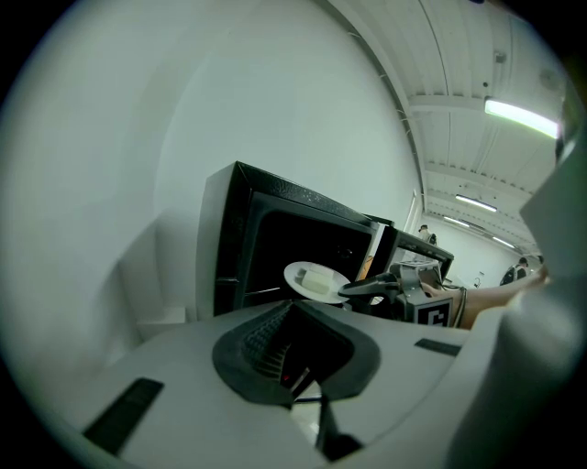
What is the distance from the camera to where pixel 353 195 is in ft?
3.524

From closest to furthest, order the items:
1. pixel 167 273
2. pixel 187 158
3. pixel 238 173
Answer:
1. pixel 238 173
2. pixel 187 158
3. pixel 167 273

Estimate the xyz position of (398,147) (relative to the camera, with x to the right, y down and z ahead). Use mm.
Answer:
(1393, -1168, 1400)

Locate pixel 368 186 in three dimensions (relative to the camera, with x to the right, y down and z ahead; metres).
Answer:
(0.699, -0.453, 1.172)

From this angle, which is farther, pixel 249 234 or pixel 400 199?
pixel 400 199

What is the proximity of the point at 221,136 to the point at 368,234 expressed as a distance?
60.4 centimetres

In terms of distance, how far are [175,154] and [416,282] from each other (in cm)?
72.2

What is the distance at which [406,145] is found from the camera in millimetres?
1585

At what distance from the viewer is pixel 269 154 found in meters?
0.572

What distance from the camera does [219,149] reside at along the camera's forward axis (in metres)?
0.446

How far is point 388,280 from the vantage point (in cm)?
20.5

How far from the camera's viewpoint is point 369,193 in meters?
1.214

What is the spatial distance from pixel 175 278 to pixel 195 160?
0.502 metres

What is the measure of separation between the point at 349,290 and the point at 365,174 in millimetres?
1192

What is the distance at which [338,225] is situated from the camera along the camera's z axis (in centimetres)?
21.5

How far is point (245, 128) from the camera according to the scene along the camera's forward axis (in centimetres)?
46.8

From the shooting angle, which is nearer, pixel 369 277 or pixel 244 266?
pixel 244 266
